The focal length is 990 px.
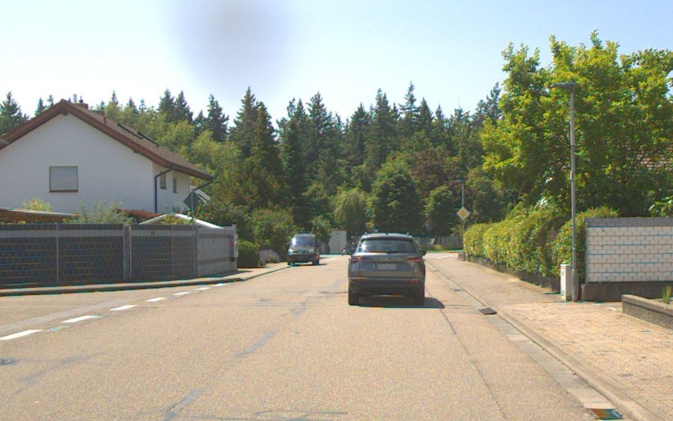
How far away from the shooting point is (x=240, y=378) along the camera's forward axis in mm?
10630

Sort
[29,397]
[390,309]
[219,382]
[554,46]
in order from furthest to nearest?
[554,46]
[390,309]
[219,382]
[29,397]

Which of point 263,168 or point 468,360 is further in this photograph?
point 263,168

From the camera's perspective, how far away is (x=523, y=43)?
89.7 feet

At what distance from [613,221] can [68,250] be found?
18.4m

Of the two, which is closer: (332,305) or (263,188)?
(332,305)

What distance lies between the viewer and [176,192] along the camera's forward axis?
201 feet

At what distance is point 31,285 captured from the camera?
105 feet

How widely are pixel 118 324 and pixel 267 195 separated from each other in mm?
60597

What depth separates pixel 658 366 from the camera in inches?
435

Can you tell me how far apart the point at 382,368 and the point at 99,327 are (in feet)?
24.1

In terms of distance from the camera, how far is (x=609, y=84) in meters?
25.4

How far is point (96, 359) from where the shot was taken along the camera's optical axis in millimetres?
12584

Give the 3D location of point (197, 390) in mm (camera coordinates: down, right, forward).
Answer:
(1730, -1397, 10055)

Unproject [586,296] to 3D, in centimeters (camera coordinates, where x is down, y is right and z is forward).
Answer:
(187, 574, 2224)

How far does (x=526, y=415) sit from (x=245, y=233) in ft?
150

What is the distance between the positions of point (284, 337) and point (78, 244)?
19.9 meters

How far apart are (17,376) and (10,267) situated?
846 inches

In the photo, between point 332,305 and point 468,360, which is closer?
point 468,360

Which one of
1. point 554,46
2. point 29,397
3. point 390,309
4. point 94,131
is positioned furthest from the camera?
point 94,131

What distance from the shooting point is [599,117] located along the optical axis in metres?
24.7

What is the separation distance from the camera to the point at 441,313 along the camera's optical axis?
19.8 meters

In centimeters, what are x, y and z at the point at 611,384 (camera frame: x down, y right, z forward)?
(169, 281, 989)
